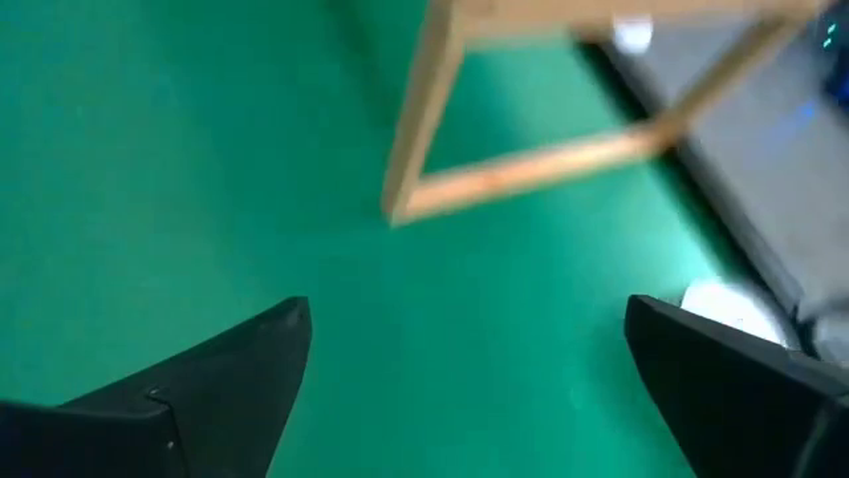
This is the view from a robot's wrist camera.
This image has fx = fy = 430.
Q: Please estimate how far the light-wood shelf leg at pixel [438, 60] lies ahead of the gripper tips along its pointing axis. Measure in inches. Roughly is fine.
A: 3
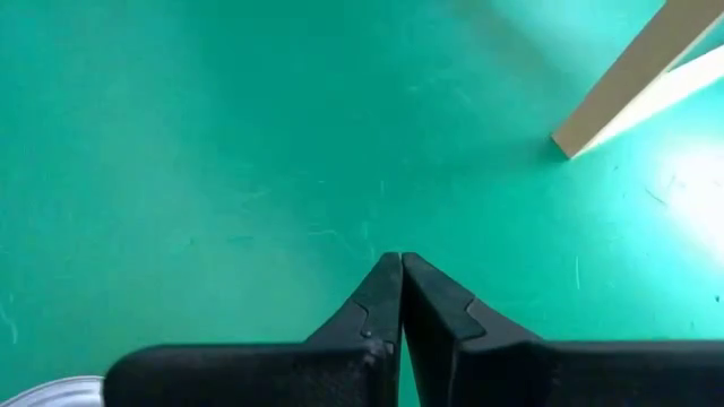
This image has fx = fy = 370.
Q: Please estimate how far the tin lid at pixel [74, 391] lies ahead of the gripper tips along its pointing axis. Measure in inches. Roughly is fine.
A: 1
